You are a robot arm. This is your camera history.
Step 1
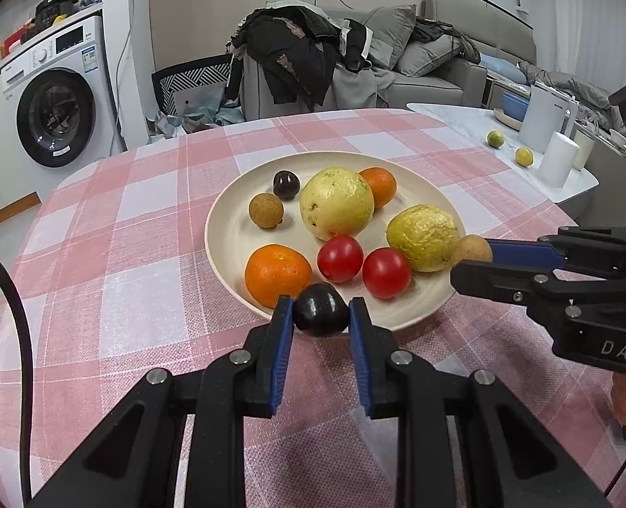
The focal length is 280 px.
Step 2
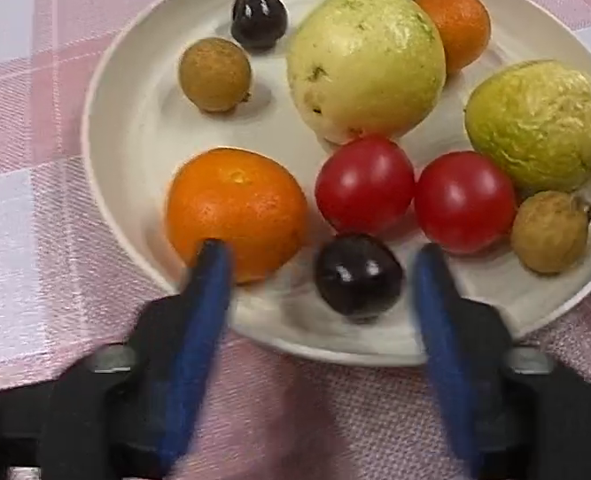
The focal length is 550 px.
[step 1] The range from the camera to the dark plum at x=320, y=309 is 113 mm.
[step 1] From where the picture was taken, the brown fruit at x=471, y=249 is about 130 mm away.
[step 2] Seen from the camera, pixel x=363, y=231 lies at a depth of 159 mm.
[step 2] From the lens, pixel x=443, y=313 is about 97 mm away.
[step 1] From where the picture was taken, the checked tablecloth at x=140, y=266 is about 194 mm away.
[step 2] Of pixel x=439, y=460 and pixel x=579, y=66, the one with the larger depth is pixel x=579, y=66.
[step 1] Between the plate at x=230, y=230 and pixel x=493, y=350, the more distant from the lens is the plate at x=230, y=230.
